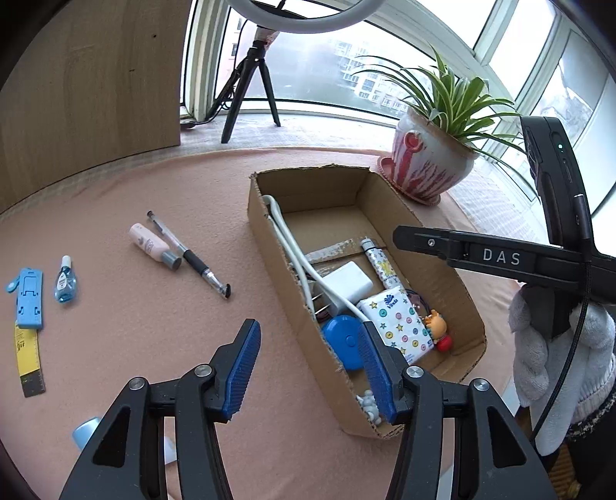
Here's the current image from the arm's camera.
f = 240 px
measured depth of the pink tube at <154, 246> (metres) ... 0.197
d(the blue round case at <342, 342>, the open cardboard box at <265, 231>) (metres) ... 0.116
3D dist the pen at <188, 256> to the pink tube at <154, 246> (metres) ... 0.038
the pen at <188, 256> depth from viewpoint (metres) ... 0.212
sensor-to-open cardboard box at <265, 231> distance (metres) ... 0.206
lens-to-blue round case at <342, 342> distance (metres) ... 0.187
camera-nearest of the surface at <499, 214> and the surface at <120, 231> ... surface at <120, 231>
